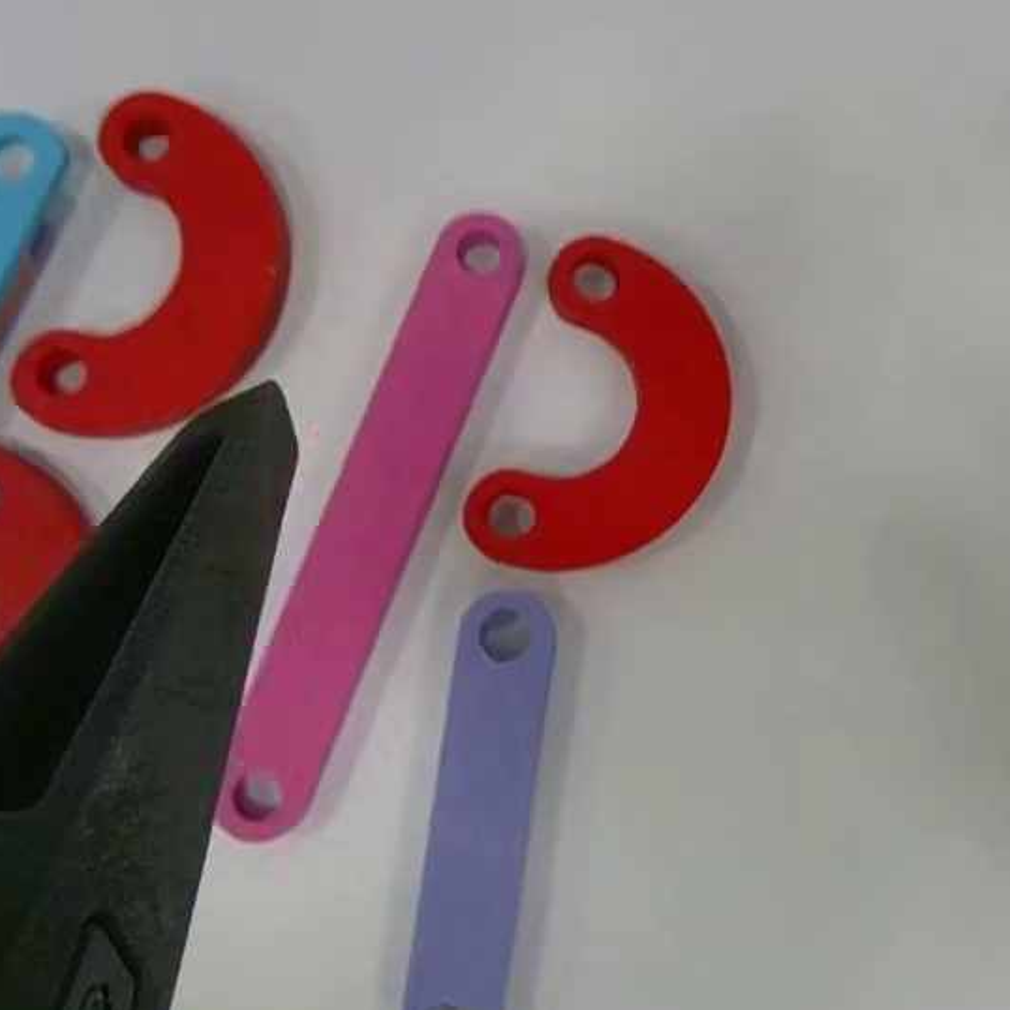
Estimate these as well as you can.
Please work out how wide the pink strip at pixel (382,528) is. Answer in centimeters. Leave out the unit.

1.9

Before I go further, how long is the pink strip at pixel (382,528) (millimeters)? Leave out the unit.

129

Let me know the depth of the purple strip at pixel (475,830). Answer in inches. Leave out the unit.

8.8

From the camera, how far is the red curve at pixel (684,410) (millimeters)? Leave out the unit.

242

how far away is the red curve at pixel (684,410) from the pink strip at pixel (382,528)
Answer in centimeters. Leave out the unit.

6.3

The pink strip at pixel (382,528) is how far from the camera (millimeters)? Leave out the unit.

234

